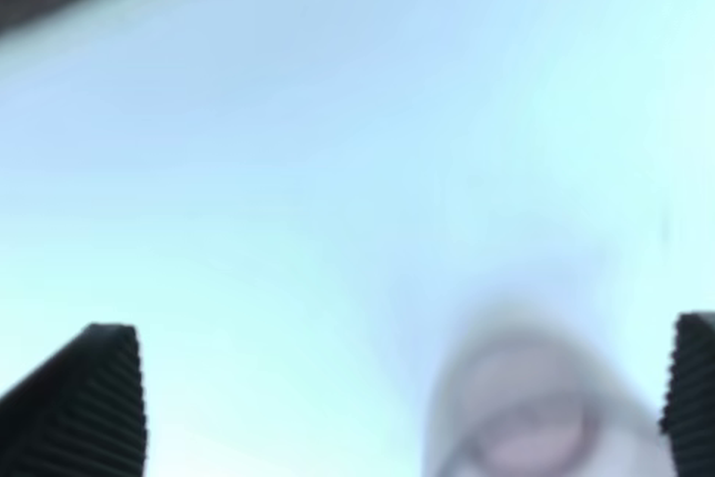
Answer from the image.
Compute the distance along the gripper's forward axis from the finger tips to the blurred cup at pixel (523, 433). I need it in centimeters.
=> 12.1 cm.
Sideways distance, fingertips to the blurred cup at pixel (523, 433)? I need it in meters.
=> 0.042 m right.
